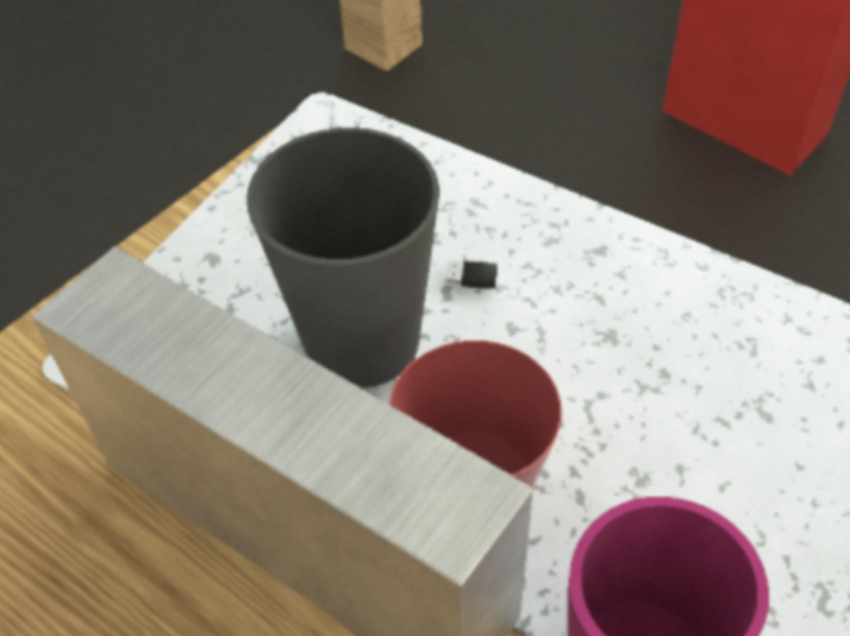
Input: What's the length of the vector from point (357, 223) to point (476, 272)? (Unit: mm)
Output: 80 millimeters
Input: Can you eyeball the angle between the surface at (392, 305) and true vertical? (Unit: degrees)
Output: 7°
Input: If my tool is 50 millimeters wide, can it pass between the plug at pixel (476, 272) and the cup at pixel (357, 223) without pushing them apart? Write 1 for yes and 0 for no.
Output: 0
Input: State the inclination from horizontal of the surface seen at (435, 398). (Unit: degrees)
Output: 80°
